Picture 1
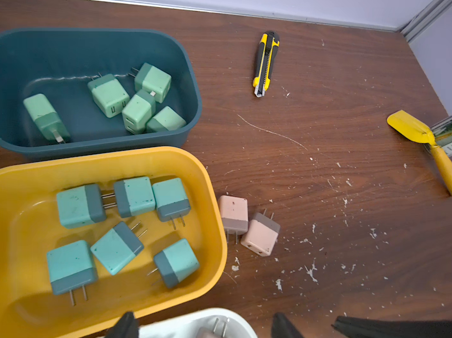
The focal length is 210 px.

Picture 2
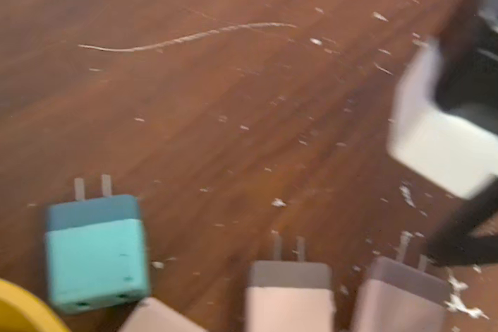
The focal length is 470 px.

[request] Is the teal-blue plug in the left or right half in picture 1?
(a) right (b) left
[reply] b
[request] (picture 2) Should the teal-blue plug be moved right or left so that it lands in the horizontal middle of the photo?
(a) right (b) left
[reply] a
